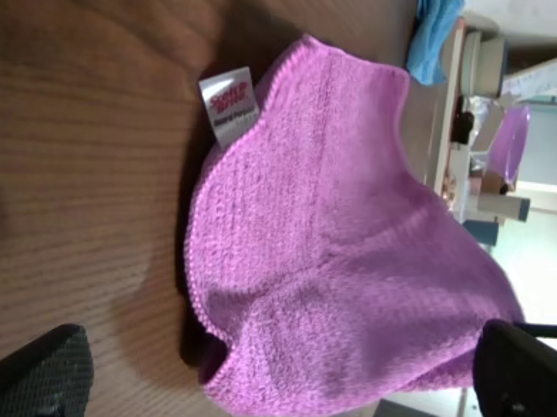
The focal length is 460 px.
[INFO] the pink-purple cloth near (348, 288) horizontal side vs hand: right
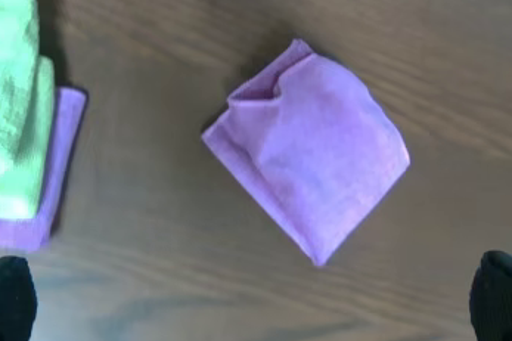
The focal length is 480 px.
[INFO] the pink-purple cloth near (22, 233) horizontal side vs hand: left
